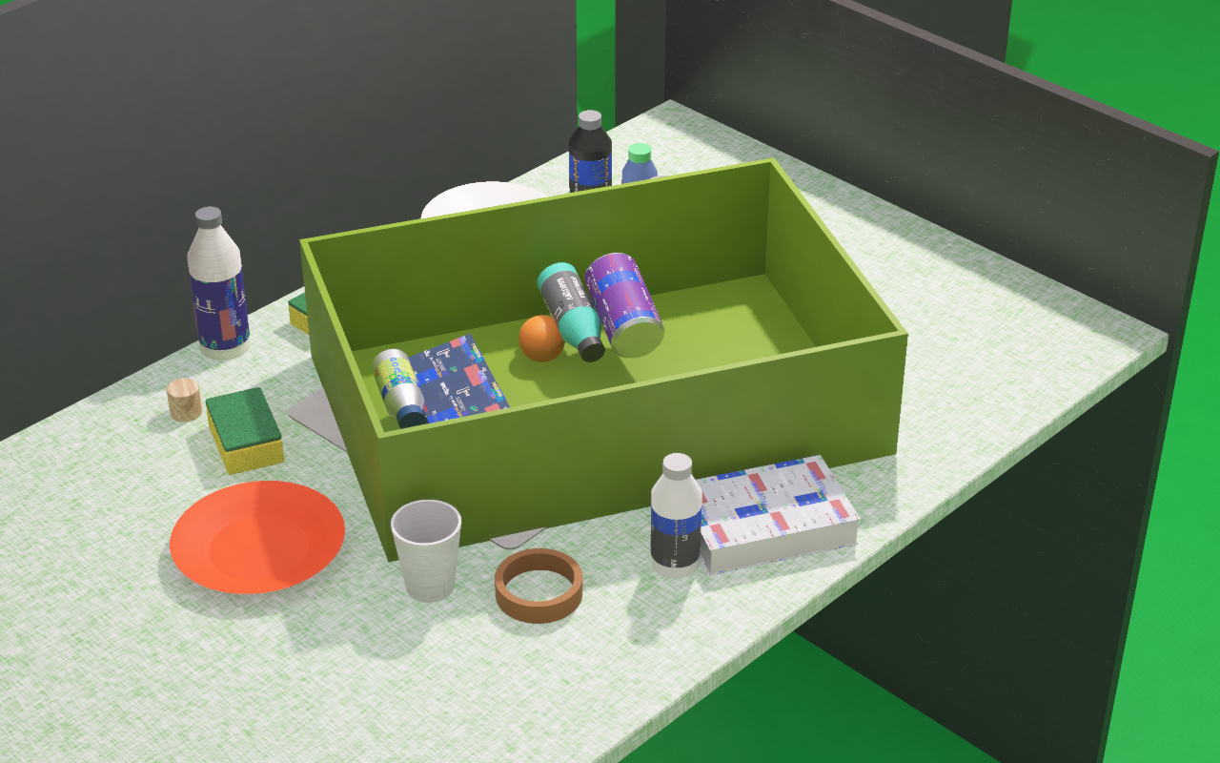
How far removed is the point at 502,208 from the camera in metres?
2.62

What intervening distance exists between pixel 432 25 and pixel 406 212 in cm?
28.7

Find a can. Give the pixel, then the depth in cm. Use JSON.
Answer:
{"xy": [624, 305], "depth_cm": 255.4}

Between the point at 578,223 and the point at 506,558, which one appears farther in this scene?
the point at 578,223

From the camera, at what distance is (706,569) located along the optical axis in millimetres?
2348

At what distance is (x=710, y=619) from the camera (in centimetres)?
228.6

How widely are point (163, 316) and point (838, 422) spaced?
99.0 cm

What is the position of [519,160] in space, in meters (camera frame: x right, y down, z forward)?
(-0.138, -0.337, 3.331)

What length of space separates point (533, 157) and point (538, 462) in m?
1.09

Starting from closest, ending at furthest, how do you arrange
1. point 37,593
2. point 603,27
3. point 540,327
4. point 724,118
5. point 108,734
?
point 108,734
point 37,593
point 540,327
point 724,118
point 603,27

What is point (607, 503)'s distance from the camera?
2.41 meters

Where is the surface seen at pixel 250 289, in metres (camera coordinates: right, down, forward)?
(-0.500, -0.128, 3.027)

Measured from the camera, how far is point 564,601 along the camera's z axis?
7.463 feet

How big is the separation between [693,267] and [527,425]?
527 mm

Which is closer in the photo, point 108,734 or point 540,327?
point 108,734

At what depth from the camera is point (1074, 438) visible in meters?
2.89

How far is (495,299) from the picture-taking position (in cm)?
269.3

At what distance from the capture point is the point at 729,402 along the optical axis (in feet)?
7.82
